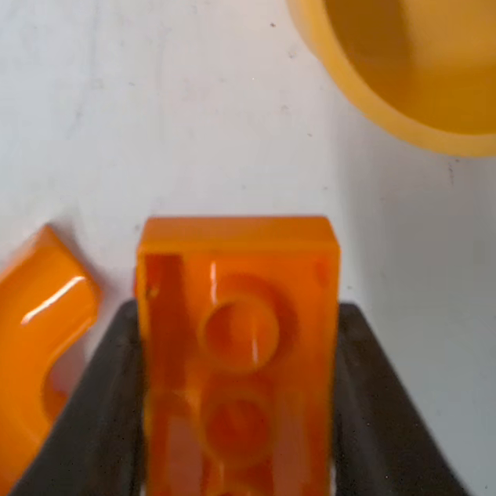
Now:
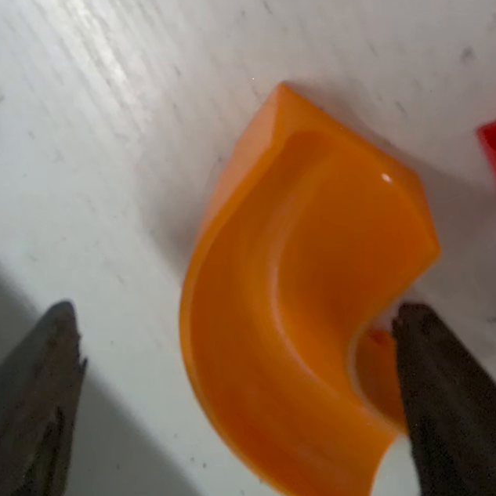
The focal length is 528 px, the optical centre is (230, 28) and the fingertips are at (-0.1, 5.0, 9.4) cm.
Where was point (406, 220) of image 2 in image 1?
[84, 301]
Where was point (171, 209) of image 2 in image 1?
out of view
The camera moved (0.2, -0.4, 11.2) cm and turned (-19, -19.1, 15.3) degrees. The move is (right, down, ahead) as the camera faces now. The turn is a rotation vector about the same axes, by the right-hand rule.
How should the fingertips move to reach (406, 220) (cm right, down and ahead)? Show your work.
Match in image 1: (84, 301)
Lens distortion: small, but non-square pixels can throw off triangulation
Depth ≈ 8.6 cm
Right of the camera ≈ 2.8 cm
Down from the camera ≈ 2.9 cm
From the fingertips = (right, down, depth) − fingertips = (2.8, 2.9, 8.6) − (-0.1, 5.0, 9.4) = (2.9, -2.1, -0.8) cm
If I closed now, would that point be between the fingertips? no
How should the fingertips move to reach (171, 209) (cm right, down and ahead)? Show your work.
Match in image 1: out of view, so can't triangulate
Depth ≈ 10.9 cm
Right of the camera ≈ -1.2 cm
Down from the camera ≈ 3.5 cm
From the fingertips = (right, down, depth) − fingertips = (-1.2, 3.5, 10.9) − (-0.1, 5.0, 9.4) = (-1.1, -1.5, 1.5) cm
If I closed now, would that point be between the fingertips? no
